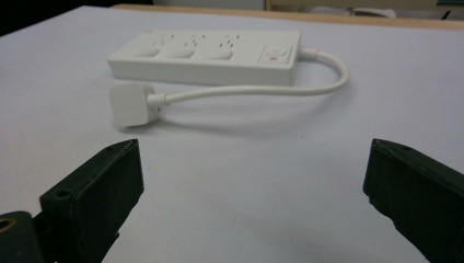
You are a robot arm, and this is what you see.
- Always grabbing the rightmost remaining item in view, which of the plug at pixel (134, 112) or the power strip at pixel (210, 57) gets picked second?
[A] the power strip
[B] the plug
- [B]
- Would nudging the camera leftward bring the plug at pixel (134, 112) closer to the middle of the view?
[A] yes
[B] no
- [A]
